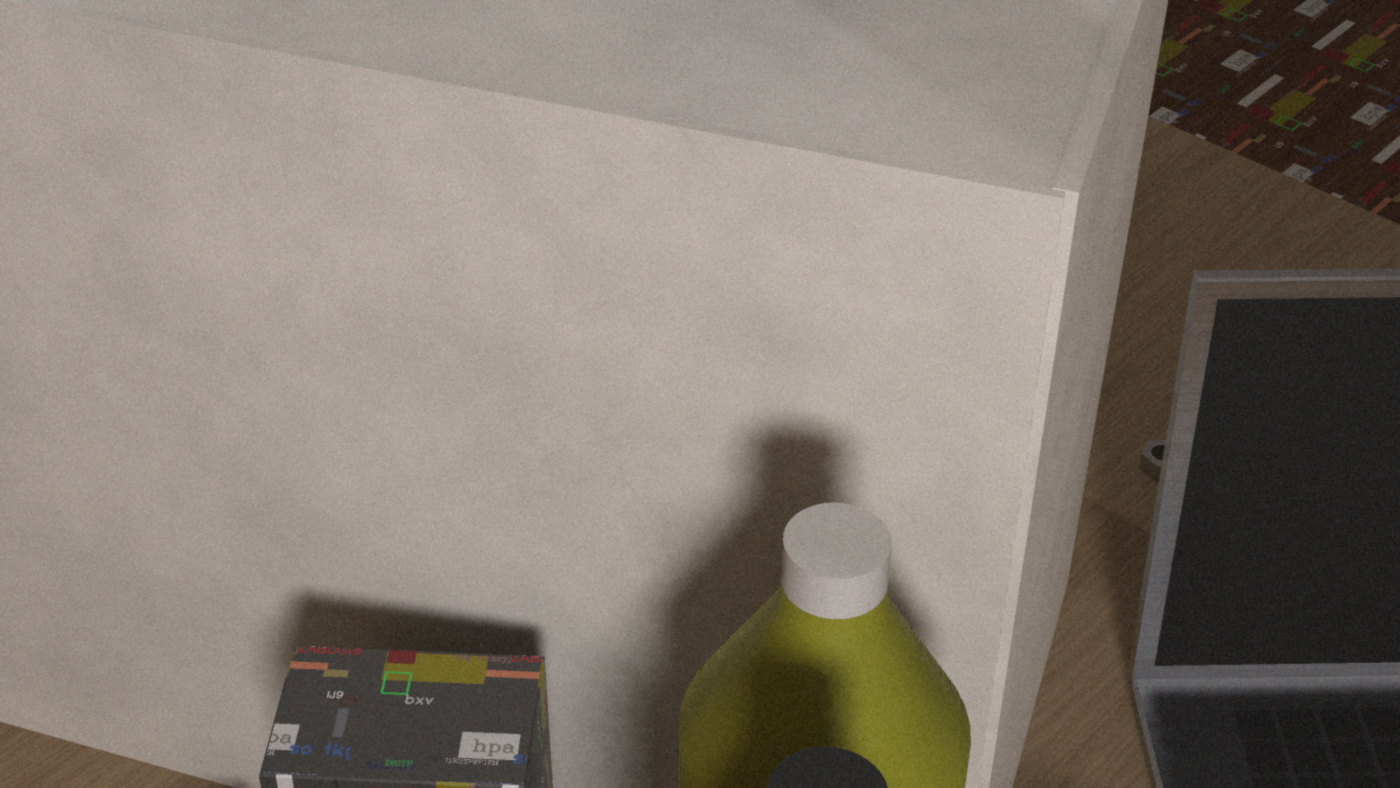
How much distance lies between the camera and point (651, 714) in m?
0.775

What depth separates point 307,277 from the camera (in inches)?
27.11

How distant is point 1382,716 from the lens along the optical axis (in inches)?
36.00

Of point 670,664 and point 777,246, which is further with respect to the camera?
point 670,664

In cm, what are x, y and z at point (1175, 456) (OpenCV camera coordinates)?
(19.8, 2.6, 86.0)

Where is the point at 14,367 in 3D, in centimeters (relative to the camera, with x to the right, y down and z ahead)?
(-25.4, -1.0, 76.6)

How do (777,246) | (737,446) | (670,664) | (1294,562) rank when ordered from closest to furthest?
(777,246), (737,446), (670,664), (1294,562)

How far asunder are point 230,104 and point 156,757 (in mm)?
365

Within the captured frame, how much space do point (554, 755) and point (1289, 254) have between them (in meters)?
0.598

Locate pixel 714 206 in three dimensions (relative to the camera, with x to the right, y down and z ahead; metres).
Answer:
(0.004, -0.056, 0.616)

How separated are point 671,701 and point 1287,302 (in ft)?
0.951

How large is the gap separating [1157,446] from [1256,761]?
20.8 cm

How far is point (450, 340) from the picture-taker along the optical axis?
686 millimetres

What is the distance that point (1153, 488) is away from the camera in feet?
3.428

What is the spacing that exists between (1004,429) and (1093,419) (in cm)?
28.4

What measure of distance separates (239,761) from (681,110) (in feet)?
1.351

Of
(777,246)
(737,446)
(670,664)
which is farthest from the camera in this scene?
(670,664)

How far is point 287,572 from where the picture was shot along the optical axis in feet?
2.596

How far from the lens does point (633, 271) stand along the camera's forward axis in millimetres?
642

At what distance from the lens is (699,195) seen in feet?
2.018

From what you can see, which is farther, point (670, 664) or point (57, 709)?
point (57, 709)

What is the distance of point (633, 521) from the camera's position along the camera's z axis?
28.04 inches
